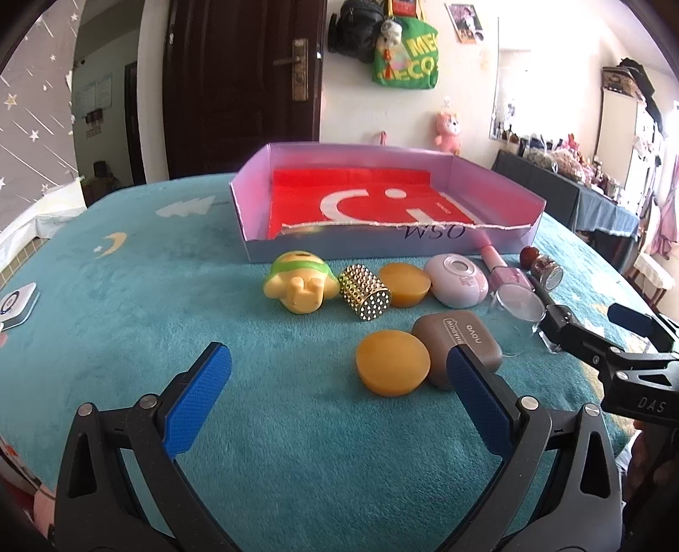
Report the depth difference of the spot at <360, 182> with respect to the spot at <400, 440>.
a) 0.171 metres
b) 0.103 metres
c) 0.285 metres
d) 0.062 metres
c) 0.285 metres
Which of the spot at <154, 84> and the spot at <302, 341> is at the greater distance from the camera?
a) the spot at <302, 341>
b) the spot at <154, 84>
b) the spot at <154, 84>
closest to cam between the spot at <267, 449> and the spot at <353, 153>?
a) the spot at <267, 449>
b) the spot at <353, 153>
a) the spot at <267, 449>
